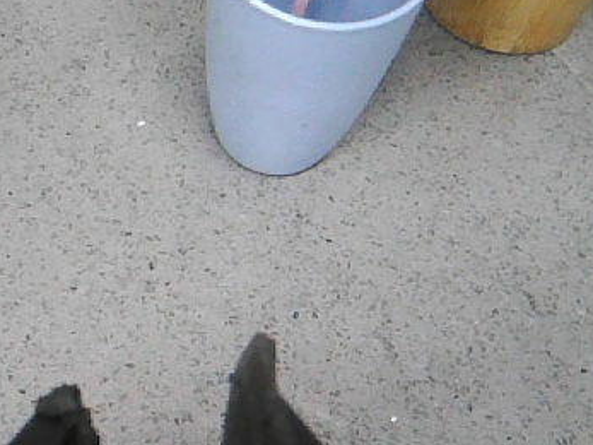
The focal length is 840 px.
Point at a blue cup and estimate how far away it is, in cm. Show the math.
Pixel: (294, 81)
Edges: (207, 29), (409, 29)
Size in pixels = 409 − 207 = 202 px
Real size ≈ 7.1 cm
Depth = focal length × real size / size in pixels = 840 × 7.1 / 202 = 29.5 cm
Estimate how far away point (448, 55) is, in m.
0.412
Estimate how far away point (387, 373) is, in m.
0.329
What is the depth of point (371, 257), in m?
0.355
